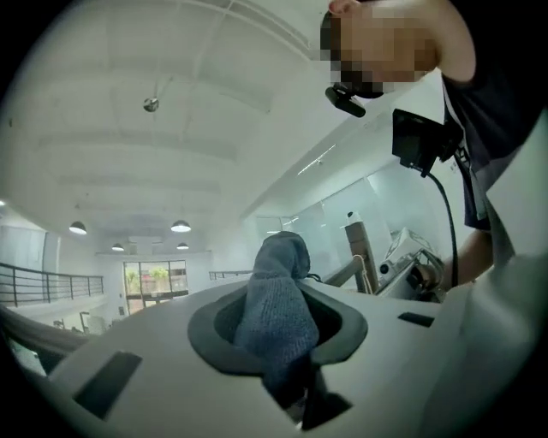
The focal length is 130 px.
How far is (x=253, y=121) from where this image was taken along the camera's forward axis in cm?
219.6

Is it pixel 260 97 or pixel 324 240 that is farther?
pixel 324 240

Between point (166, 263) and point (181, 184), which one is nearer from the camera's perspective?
point (181, 184)

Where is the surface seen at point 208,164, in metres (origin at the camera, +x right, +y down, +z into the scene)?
(-1.613, -1.292, 2.843)

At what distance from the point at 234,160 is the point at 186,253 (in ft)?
18.430

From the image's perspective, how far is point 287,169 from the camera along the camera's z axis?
1.560m

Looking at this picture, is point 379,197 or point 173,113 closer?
point 173,113

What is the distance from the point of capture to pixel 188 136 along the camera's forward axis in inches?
82.12

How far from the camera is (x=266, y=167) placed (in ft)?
6.298

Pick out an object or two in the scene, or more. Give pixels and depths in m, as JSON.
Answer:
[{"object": "white ceiling", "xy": [170, 145], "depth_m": 2.077}]

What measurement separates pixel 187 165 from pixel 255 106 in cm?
206.7

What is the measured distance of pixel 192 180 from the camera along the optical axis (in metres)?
3.127

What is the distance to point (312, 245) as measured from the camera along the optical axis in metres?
3.517

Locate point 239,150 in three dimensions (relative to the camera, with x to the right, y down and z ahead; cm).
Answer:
(-82.9, -157.3, 281.0)

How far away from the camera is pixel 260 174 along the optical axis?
2049 mm

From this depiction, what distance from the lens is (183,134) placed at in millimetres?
2013

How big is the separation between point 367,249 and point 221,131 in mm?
3039

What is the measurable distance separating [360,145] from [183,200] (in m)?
5.062
